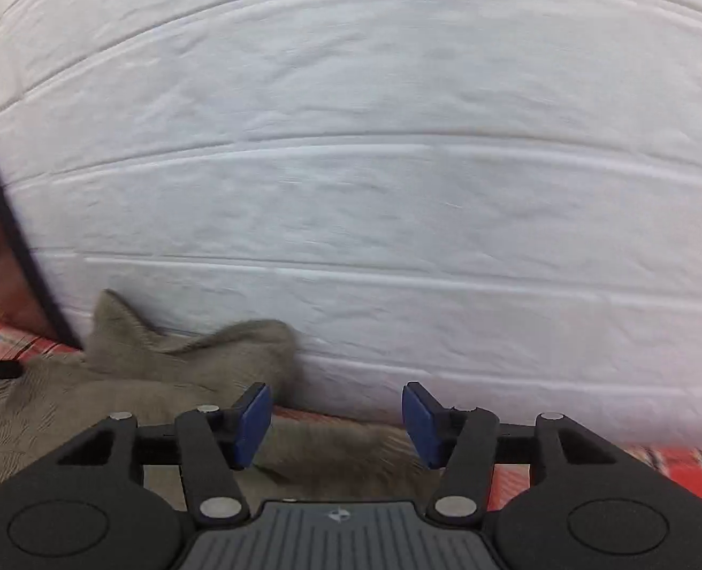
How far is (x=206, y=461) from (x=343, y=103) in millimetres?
160

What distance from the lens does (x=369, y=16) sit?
0.145 meters

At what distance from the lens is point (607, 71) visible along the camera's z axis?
128 millimetres

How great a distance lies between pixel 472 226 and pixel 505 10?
4.20 inches

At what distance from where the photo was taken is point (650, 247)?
0.166 meters

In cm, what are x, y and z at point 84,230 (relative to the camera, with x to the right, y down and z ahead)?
(-21.8, -4.7, 27.4)

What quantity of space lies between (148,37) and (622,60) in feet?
0.770

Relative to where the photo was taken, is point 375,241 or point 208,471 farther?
point 375,241

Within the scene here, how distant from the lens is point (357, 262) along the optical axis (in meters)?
0.224

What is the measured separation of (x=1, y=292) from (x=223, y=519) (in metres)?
0.532

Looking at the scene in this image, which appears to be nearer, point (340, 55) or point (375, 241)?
point (340, 55)

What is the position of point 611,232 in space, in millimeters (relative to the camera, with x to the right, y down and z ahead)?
(131, -27, 170)

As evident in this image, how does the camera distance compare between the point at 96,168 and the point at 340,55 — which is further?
the point at 96,168

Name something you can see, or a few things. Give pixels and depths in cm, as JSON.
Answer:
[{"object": "white brick-pattern wall", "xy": [382, 189], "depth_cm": 19.4}]

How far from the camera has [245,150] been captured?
0.200 meters

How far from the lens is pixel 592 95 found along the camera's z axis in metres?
0.137

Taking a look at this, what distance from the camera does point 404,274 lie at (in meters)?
0.221

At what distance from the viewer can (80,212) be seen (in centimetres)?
26.2
